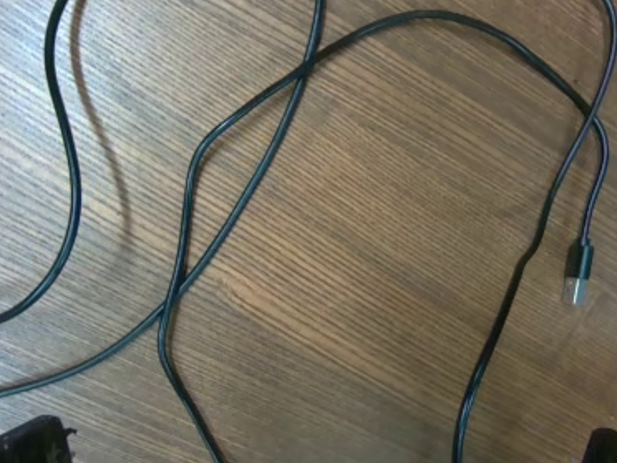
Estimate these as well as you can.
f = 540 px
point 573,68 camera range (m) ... 0.254
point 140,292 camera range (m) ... 0.237
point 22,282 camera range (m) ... 0.231
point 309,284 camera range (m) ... 0.246
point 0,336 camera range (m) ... 0.232
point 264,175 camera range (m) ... 0.240
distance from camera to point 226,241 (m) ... 0.240
